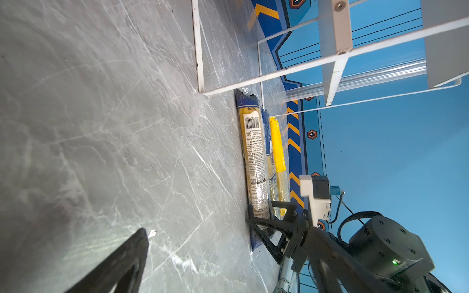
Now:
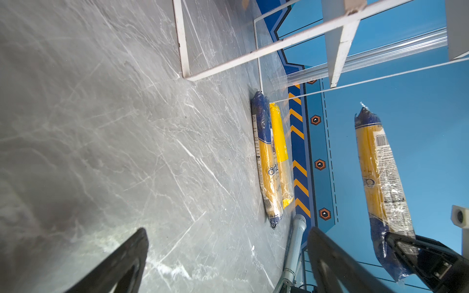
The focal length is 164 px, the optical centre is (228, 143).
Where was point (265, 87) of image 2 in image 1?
[265, 101]
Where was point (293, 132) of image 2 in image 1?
[290, 145]
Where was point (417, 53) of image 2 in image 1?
[405, 78]
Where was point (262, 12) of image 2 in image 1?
[265, 35]
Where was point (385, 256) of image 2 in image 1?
moved
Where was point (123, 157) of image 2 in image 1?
[151, 158]
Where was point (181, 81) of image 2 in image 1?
[197, 95]
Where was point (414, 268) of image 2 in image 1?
moved
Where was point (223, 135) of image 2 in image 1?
[229, 144]
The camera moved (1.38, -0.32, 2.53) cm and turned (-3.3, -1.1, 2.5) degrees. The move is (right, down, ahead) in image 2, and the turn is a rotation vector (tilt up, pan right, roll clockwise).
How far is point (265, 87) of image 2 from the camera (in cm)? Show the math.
Match in image 1: (265, 101)
Lens distortion: small
Corrected for the turn = (265, 101) rotated by (3.3, 1.1, -2.5) degrees = (267, 89)
Disparity in x = 267 - 265 = 2 px, too small to triangulate
Depth: about 46.5 cm
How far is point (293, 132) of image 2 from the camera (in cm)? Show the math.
Match in image 1: (290, 145)
Lens distortion: small
Corrected for the turn = (290, 145) rotated by (3.3, 1.1, -2.5) degrees = (294, 133)
Disparity in x = 294 - 293 = 1 px, too small to triangulate
Depth: about 82.0 cm
